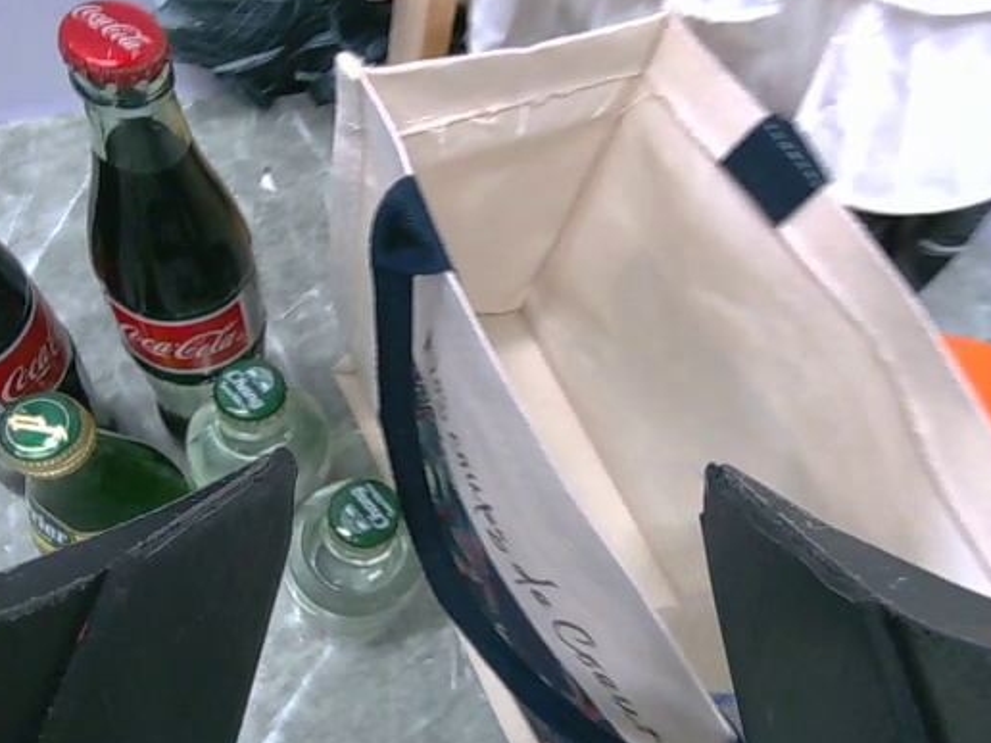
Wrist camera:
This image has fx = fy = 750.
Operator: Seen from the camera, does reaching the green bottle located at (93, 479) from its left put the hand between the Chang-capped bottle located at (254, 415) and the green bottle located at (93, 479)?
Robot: no
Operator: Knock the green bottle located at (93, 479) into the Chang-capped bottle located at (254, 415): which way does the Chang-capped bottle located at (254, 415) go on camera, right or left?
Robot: right
